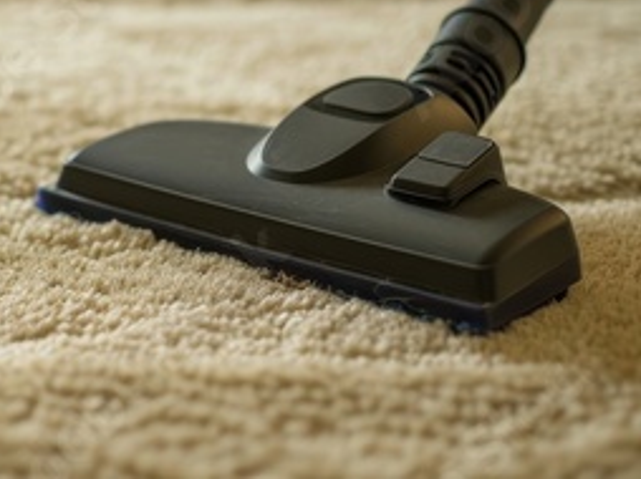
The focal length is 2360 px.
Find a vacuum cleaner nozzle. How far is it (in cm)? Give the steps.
Pixel: (341, 200)
Endpoints: (74, 160), (574, 240)
Size in pixels = √((574 - 74)² + (240 - 160)²) = 506 px
Physical size ≈ 25.0 cm
Depth = focal length × physical size / size in pixels = 2360 × 25.0 / 506 = 116.6 cm
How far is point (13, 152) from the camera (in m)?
1.373
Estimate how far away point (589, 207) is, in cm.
127.7
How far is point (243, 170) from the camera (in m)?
1.204
